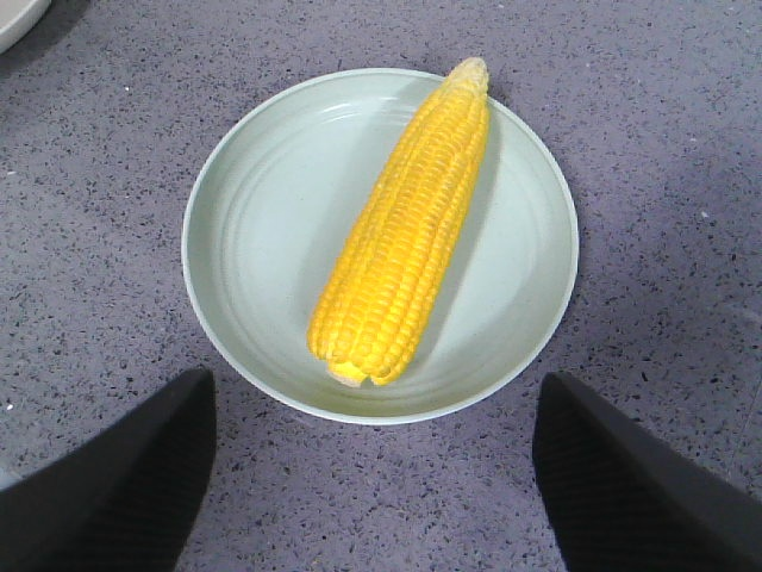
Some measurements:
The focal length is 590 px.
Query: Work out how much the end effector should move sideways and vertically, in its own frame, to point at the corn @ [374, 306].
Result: Left: 0.1 cm / down: 3.7 cm.
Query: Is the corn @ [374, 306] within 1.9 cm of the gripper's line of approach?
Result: No.
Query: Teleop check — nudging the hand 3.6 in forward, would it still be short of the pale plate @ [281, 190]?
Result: Yes.
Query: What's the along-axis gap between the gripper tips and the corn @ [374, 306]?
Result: ~12.9 cm.
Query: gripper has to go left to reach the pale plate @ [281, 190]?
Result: Yes.
